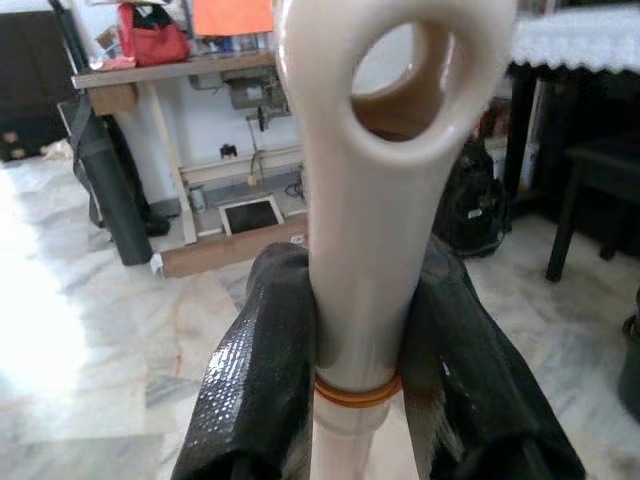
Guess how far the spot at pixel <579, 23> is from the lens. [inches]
Its depth is about 42.2 in.
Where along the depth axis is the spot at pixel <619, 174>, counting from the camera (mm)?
The camera is 977 mm from the spot at pixel <619, 174>.
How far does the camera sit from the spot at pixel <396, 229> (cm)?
That's 6.6 cm.
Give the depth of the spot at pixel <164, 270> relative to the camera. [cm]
The spot at pixel <164, 270> sits about 144.6 cm away.
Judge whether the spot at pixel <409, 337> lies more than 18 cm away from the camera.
no
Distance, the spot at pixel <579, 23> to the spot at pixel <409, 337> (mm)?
About 1319 mm, straight-line.
